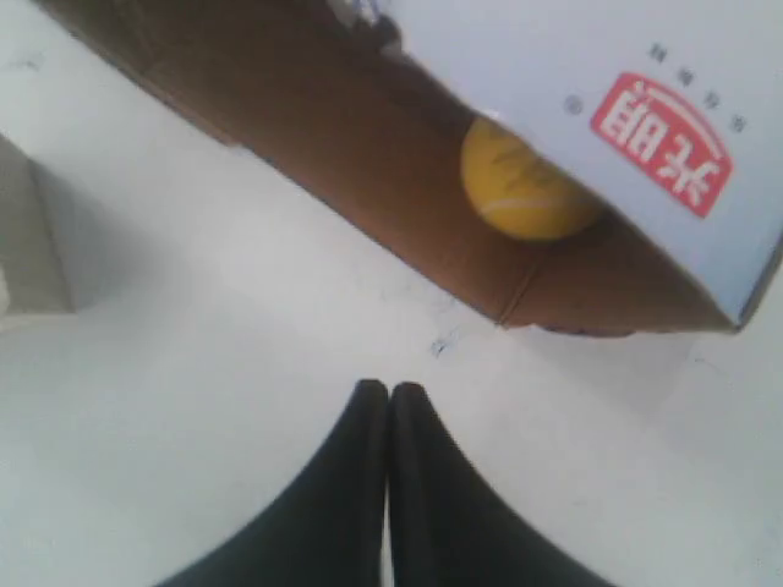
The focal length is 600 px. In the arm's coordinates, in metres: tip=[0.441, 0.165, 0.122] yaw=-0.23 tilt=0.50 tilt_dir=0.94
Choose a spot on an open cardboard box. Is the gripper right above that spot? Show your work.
Open cardboard box: pixel (344, 136)
Where the gripper would land: (320, 379)
Offset right in the image: about 0.005 m
Offset up in the image: about 0.093 m
Image right, in the arm's axes = (cos(yaw), sin(yaw)) = (cos(-0.23), sin(-0.23)) = (0.974, -0.228)
Image up, in the arm's axes = (-sin(yaw), cos(yaw)) = (0.228, 0.974)
Move = offset right * image right + offset up * image up = 0.005 * (0.974, -0.228) + 0.093 * (0.228, 0.974) = (0.026, 0.089) m
New position = tip + move = (0.441, 0.165) + (0.026, 0.089) = (0.467, 0.254) m
Length of the move = sqrt(0.026^2 + 0.089^2) = 0.093 m
Lined up (within 0.02 m)? 0.093 >= 0.02, so no
